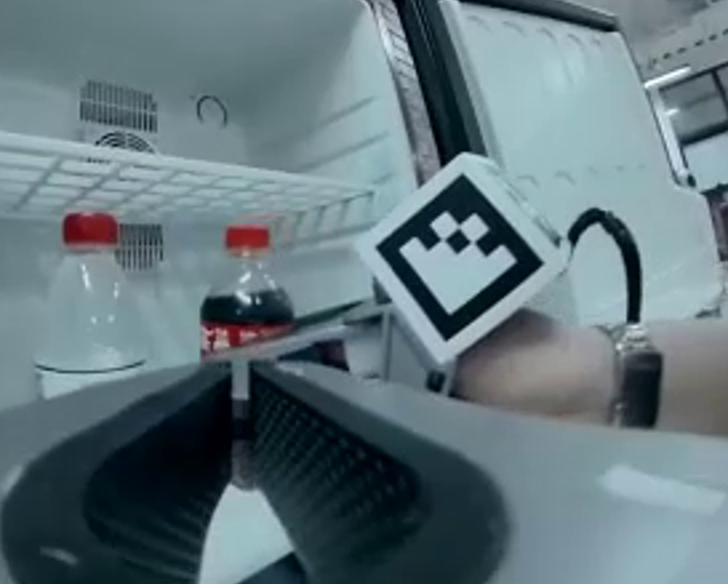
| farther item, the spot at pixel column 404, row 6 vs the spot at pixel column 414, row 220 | spot at pixel column 404, row 6 |
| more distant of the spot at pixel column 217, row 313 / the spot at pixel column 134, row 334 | spot at pixel column 217, row 313 |
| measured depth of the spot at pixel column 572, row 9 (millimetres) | 465 |
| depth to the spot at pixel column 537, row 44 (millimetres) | 426 |
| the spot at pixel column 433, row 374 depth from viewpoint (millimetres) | 183 |
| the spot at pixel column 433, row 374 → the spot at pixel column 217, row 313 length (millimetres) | 131 |
